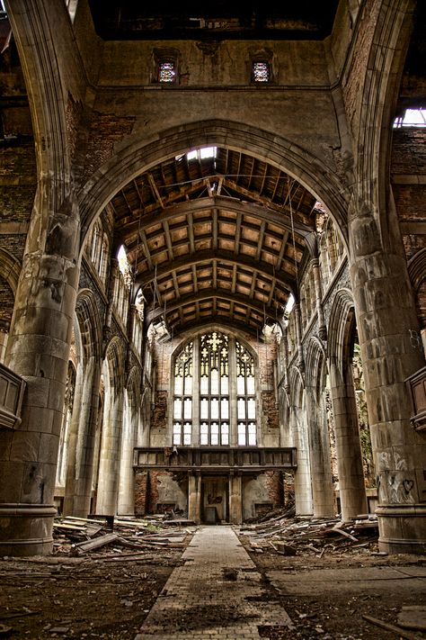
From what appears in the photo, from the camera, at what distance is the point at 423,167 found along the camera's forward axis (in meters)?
11.7

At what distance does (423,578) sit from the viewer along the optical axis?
16.9ft

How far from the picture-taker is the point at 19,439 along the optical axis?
8.38 metres

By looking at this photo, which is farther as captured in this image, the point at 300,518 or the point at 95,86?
the point at 300,518

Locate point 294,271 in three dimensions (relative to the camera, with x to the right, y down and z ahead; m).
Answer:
(3.81, -2.27, 20.81)

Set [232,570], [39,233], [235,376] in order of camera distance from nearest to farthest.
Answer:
[232,570] → [39,233] → [235,376]

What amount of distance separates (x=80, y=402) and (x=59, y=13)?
34.4 ft

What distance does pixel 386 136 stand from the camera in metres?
10.5

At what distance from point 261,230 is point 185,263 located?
4.25 m

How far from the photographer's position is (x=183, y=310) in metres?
26.6

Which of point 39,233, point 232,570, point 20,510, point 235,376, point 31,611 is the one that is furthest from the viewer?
point 235,376

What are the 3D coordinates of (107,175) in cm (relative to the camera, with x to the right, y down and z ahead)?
(-275, -376, 1157)

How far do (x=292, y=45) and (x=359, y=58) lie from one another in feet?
10.5

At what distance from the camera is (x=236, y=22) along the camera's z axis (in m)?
14.0

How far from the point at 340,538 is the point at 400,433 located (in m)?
3.19

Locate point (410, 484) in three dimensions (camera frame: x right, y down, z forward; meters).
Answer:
(3.60, 3.00, 8.12)

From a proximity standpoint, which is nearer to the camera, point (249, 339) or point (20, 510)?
point (20, 510)

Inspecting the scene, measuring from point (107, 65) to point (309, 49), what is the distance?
6.11 m

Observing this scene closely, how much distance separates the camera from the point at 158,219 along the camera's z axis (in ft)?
57.7

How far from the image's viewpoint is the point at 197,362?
27.5m

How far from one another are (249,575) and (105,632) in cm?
295

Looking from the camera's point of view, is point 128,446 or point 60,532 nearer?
point 60,532

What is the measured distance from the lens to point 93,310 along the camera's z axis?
14.5 m
